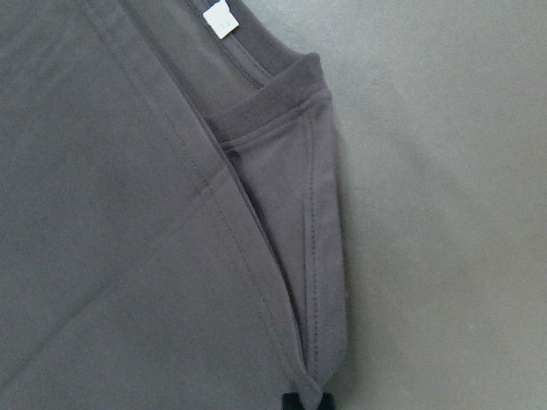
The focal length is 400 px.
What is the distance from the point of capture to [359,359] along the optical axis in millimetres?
185

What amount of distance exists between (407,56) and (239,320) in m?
0.151

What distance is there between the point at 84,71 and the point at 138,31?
1.59 inches

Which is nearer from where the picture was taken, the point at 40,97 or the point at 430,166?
the point at 430,166

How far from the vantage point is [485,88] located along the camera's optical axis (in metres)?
0.182

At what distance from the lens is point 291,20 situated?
7.95 inches

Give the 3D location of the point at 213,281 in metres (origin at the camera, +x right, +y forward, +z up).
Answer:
(-0.031, 0.202, -0.040)

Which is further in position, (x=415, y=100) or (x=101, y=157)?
(x=101, y=157)

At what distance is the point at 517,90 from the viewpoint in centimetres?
17.9

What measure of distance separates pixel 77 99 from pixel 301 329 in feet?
0.593

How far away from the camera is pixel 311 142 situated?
0.194m

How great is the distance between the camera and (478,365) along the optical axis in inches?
6.92

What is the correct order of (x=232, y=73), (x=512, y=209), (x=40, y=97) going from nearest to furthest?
(x=512, y=209) → (x=232, y=73) → (x=40, y=97)

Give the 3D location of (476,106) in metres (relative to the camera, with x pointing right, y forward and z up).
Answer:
(0.093, 0.182, 0.045)

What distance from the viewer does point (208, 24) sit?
210 millimetres

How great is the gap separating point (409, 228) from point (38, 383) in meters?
0.220

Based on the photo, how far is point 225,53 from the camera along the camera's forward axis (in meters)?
0.209

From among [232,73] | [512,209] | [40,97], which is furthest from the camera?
[40,97]

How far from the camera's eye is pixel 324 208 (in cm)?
18.7

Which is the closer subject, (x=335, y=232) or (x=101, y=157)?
(x=335, y=232)

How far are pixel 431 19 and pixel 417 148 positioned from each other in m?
0.063

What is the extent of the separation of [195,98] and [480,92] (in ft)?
0.463

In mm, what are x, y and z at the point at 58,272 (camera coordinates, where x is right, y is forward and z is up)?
(-125, 229, -40)
